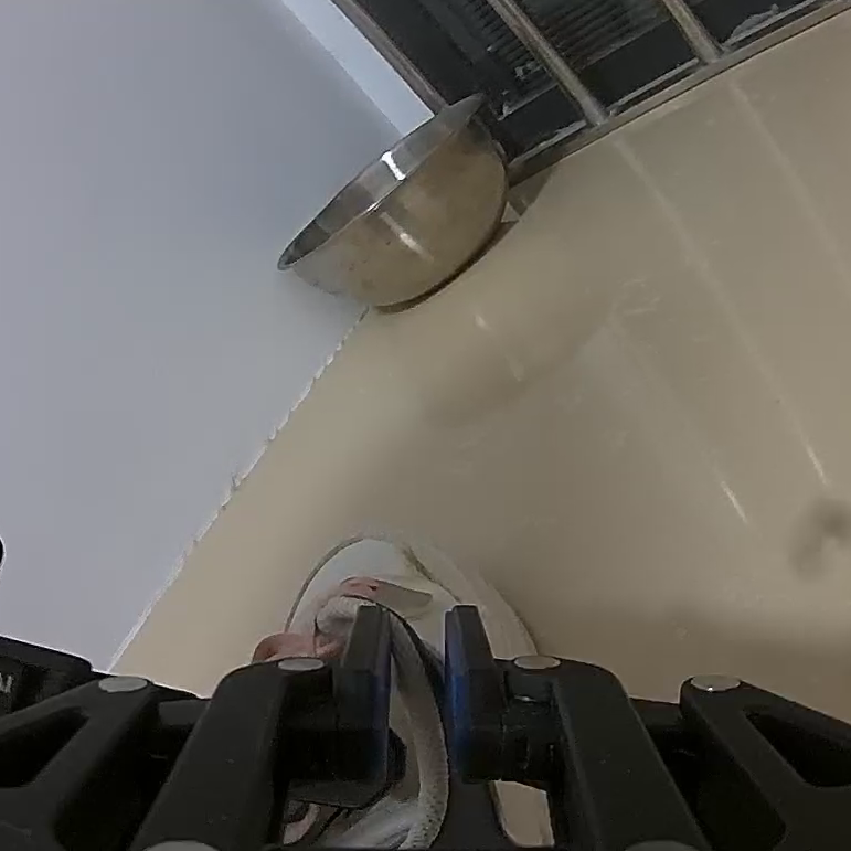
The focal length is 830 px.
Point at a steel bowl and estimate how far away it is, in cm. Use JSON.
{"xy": [424, 210], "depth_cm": 63.1}
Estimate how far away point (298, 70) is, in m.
0.80
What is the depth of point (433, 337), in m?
0.58
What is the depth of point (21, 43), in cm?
59.9
